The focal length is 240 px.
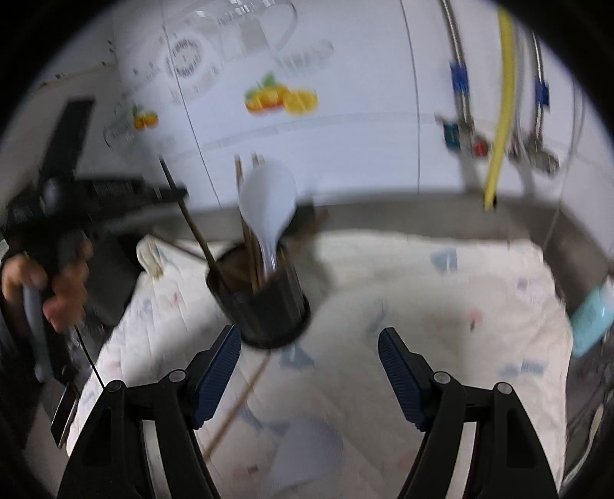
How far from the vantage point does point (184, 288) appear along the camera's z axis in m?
0.414

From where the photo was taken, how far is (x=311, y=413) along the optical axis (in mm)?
222

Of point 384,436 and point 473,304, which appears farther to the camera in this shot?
point 473,304

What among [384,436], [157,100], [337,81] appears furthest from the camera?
[157,100]

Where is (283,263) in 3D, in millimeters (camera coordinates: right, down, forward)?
(-26, -2, 246)

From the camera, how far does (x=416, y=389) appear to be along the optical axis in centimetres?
6.9

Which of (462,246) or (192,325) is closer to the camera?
(462,246)

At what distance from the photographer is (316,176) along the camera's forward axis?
333 millimetres

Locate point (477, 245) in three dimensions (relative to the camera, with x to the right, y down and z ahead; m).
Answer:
(0.270, -0.031, 0.305)

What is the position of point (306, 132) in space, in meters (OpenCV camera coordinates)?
(-0.002, -0.182, 0.287)

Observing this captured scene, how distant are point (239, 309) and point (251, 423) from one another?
0.136 m

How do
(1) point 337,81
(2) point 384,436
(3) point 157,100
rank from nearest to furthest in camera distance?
(2) point 384,436
(1) point 337,81
(3) point 157,100

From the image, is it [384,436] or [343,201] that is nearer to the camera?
[384,436]

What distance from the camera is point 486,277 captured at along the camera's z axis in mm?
289

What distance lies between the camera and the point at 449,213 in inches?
12.03

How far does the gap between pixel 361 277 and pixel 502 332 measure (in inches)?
9.12

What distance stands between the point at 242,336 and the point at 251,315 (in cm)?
6.5

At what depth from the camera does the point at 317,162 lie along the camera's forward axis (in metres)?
0.317

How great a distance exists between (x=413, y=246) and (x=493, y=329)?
17.5 centimetres

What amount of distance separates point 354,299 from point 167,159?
1.295 ft

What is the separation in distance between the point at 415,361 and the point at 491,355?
23.6 centimetres

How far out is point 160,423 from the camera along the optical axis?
4.9cm

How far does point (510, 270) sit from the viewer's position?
0.918 ft
